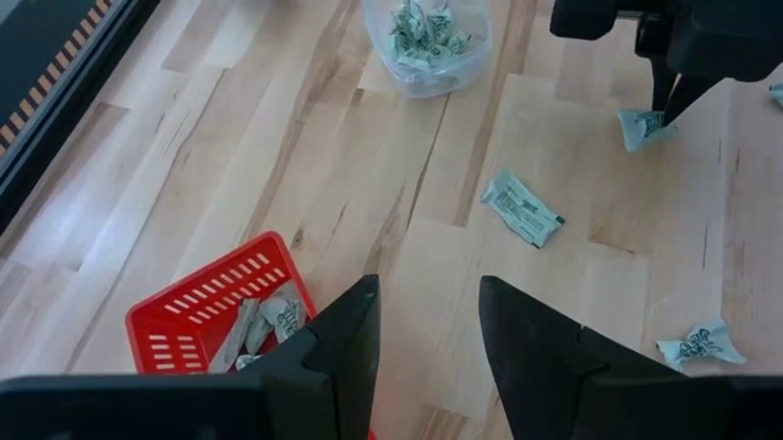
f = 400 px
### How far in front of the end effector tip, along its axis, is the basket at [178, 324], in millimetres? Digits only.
143

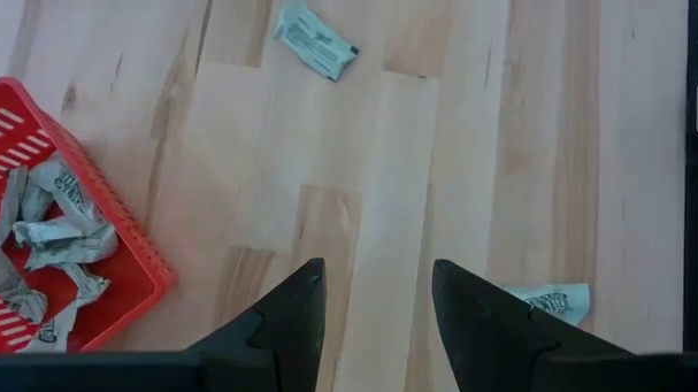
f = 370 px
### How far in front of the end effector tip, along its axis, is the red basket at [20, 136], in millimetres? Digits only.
134

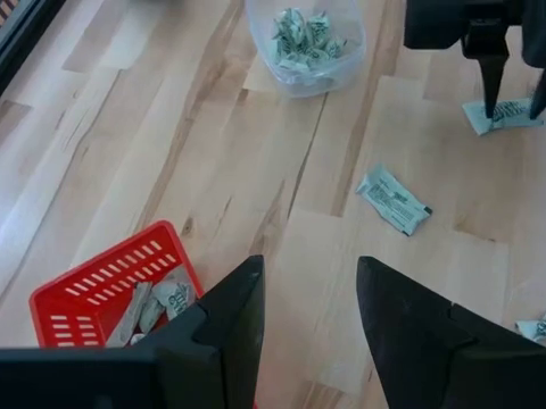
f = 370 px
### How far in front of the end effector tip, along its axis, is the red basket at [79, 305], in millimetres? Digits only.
146

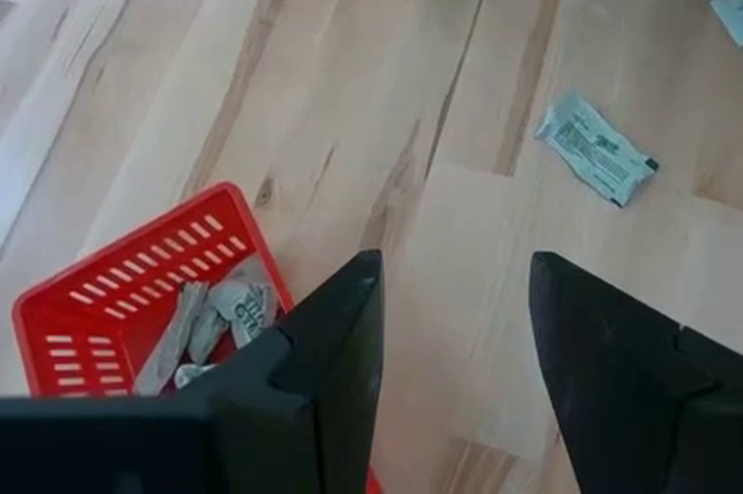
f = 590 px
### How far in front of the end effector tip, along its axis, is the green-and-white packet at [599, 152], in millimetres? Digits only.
190

